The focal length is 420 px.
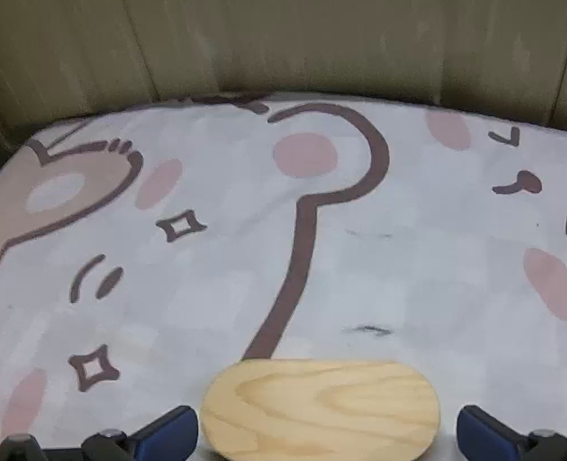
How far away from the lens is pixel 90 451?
0.076m

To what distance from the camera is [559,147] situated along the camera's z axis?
10.10 inches

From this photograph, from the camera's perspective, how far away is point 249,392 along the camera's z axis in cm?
13.4

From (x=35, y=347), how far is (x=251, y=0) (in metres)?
0.274

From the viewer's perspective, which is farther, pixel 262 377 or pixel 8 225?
pixel 8 225

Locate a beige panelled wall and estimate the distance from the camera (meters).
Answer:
(322, 9), 0.272 meters

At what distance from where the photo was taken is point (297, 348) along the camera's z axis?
183 millimetres

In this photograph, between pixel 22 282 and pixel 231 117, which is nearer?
pixel 22 282

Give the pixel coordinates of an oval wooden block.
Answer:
(318, 417)

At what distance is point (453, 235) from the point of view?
21.5cm

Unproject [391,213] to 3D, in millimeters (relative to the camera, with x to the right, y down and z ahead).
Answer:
(60, -10, 230)

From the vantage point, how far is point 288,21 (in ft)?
0.942

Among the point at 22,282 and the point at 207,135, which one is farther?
the point at 207,135

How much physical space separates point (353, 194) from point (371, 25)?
129 millimetres

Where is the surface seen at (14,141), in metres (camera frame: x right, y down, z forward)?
(-0.356, -0.134, 0.473)

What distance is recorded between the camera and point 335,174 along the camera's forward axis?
0.256 meters

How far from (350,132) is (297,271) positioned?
0.393 ft

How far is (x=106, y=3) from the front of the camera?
30.7cm

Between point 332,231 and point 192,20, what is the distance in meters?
0.215
